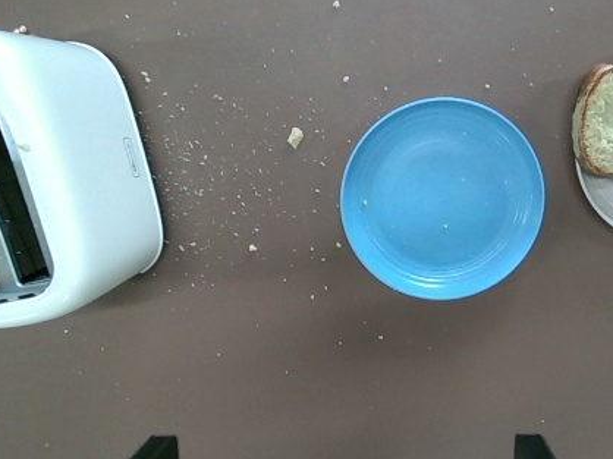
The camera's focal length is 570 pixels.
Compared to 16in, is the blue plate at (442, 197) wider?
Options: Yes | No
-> No
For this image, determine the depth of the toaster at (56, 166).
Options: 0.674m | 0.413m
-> 0.413m
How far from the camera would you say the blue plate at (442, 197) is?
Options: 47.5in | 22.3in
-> 22.3in
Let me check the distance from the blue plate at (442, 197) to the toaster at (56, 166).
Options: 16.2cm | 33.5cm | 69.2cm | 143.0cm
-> 33.5cm
